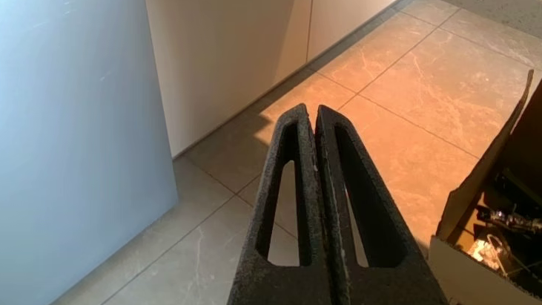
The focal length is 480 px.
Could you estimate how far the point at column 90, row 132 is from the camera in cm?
Approx. 88 centimeters

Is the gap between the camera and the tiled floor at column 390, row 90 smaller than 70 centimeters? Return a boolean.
False

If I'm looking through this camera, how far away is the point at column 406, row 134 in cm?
Approx. 141 centimeters

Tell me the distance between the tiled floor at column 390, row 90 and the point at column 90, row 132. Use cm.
Approx. 98 centimeters

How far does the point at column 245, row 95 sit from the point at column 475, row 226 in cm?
Approx. 67 centimeters

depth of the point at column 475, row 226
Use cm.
Approx. 114 centimeters

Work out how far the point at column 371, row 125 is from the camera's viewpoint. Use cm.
Approx. 144 centimeters

